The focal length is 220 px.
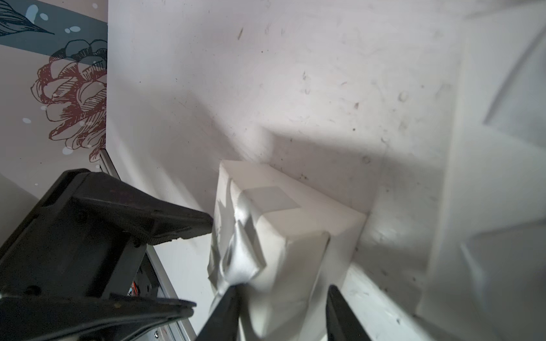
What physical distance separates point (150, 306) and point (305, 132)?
0.373 feet

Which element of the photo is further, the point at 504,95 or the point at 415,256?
the point at 415,256

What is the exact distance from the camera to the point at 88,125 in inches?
21.22

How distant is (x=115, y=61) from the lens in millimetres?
416

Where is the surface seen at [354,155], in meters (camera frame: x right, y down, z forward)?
(0.040, -0.007, 0.105)

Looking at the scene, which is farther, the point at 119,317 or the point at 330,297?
the point at 119,317

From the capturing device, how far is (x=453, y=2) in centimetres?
7.5

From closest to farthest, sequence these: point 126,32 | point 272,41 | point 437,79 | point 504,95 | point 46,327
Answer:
1. point 504,95
2. point 437,79
3. point 46,327
4. point 272,41
5. point 126,32

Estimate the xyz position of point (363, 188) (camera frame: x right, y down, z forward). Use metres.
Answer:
(0.044, 0.008, 0.103)

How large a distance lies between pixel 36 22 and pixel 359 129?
62.3cm

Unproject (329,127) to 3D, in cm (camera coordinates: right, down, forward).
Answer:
(3.0, -2.1, 11.2)

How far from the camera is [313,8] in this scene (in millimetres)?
114

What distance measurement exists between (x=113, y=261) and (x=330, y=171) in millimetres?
160

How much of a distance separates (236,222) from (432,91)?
0.298 ft

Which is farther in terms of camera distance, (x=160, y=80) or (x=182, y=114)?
(x=160, y=80)

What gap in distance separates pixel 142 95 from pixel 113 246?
22.8 centimetres

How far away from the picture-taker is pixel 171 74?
248 mm

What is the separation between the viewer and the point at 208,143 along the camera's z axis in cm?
19.9

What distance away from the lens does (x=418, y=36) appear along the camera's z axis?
8.3cm

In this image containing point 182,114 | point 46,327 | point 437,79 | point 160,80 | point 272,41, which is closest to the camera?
point 437,79

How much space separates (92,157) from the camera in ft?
1.879

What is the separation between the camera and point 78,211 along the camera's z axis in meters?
0.138

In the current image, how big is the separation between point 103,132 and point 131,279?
534 millimetres
